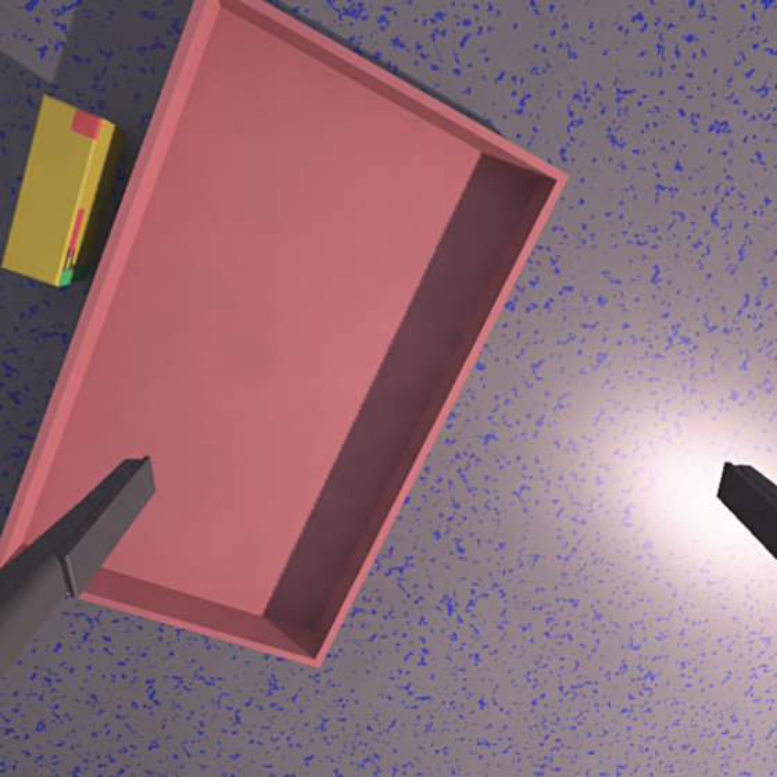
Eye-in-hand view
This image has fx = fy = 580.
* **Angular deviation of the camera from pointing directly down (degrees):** 17
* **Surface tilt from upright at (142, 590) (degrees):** 0
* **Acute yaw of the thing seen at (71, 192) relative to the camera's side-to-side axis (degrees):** 68
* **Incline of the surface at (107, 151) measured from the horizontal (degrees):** 90
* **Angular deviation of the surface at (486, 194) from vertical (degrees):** 90
